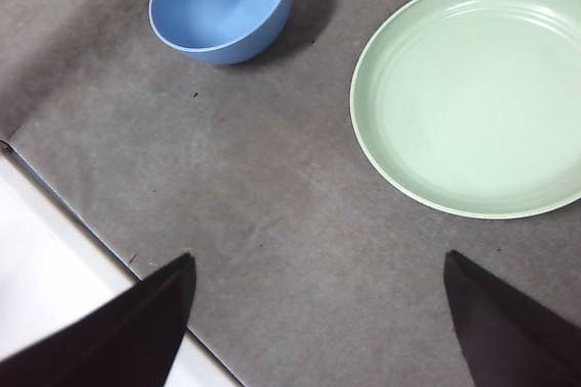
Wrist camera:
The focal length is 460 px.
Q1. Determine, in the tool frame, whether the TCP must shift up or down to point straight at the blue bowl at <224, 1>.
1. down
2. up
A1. 2

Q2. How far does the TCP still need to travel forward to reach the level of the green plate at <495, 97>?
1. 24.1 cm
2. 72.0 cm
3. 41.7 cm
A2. 1

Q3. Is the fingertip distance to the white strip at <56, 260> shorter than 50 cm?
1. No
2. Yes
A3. 2

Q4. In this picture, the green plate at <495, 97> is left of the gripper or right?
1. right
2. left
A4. 1

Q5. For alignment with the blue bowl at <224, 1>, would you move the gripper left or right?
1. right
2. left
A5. 2

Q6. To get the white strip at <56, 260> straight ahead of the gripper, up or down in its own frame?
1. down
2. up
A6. 1

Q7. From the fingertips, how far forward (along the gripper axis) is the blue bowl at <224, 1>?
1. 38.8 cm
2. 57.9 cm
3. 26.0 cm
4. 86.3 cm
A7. 1

